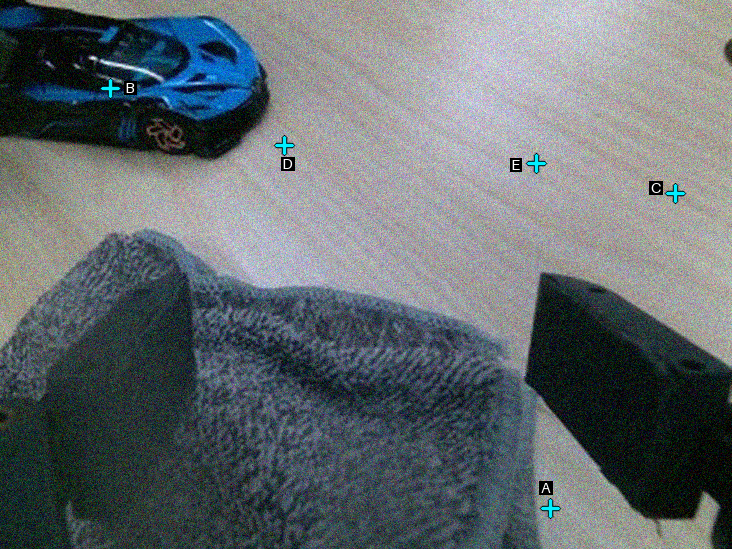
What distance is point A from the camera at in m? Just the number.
0.136
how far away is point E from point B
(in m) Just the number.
0.176
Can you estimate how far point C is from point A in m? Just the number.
0.130
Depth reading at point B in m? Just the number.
0.195
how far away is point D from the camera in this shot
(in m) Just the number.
0.211
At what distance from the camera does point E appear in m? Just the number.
0.206
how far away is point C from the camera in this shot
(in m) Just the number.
0.198
